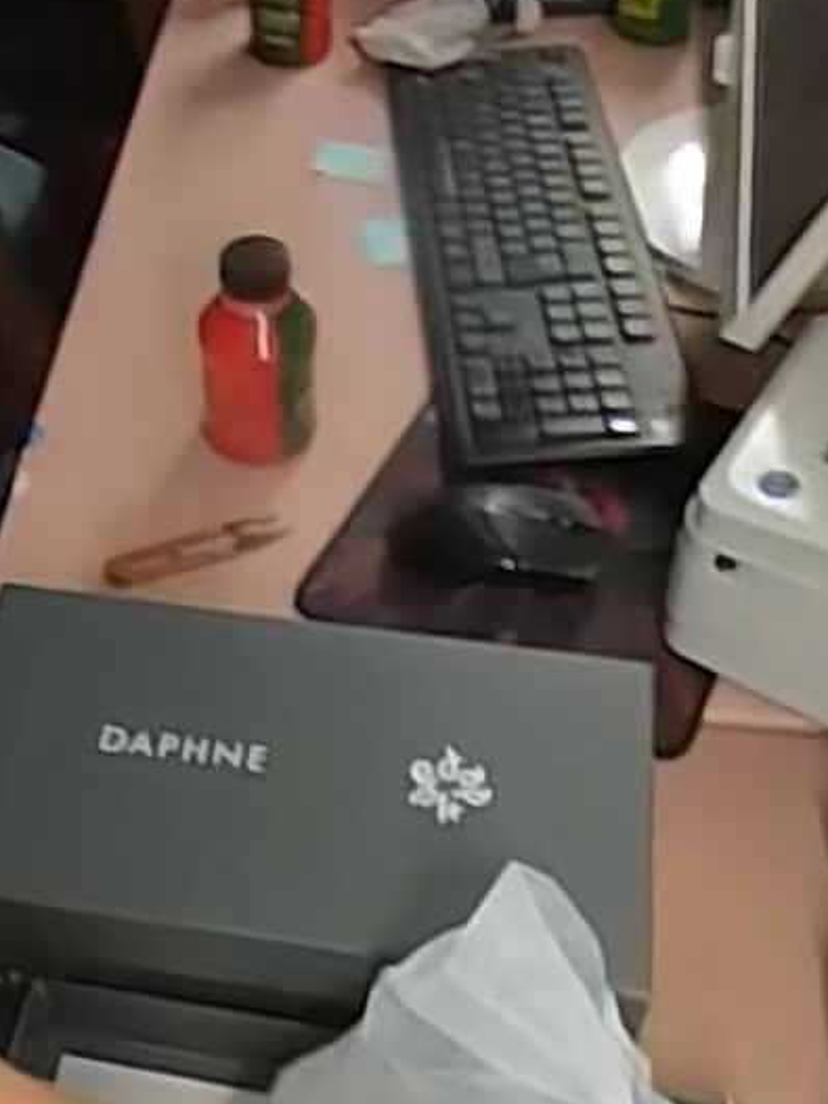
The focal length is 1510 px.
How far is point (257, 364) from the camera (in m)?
0.82
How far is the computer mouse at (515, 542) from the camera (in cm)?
82.4
